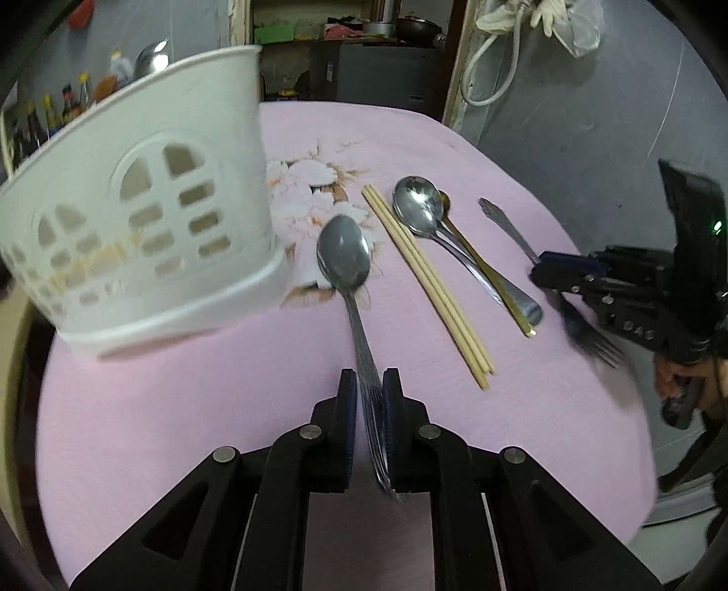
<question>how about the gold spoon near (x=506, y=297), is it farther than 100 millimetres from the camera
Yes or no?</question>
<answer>Yes</answer>
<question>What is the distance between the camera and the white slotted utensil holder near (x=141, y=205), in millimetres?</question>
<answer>74 millimetres</answer>
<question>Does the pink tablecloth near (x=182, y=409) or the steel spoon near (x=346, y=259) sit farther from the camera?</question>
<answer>The steel spoon</answer>
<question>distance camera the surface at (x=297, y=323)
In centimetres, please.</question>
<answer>14.6 centimetres</answer>
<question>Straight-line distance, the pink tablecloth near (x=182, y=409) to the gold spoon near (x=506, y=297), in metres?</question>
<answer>0.205 metres</answer>
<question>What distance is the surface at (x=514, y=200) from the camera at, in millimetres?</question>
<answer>250 millimetres</answer>
